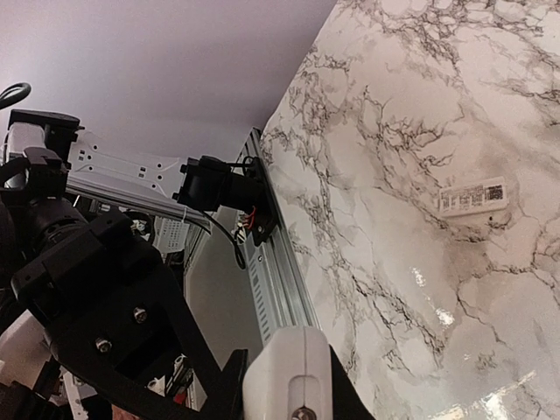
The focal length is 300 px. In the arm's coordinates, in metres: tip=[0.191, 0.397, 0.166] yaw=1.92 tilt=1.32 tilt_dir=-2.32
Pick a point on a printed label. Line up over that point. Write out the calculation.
Printed label: pixel (485, 196)
Where the gripper would land: (475, 344)
Error right in the picture ≈ 0.040 m
Error up in the picture ≈ 0.097 m
Picture right, in the arm's axes = (cos(yaw), sin(yaw)) = (cos(1.92), sin(1.92)) = (-0.342, 0.940)
Picture up, in the arm's axes = (-sin(yaw), cos(yaw)) = (-0.940, -0.342)
Move = error right * picture right + error up * picture up = 0.040 * (-0.342, 0.940) + 0.097 * (-0.940, -0.342) = (-0.105, 0.004) m
New position = tip + move = (0.191, 0.397) + (-0.105, 0.004) = (0.086, 0.401) m
Distance to move = sqrt((-0.105)^2 + 0.004^2) = 0.105 m
Lined up already (within 0.02 m)? 0.105 >= 0.02, so no
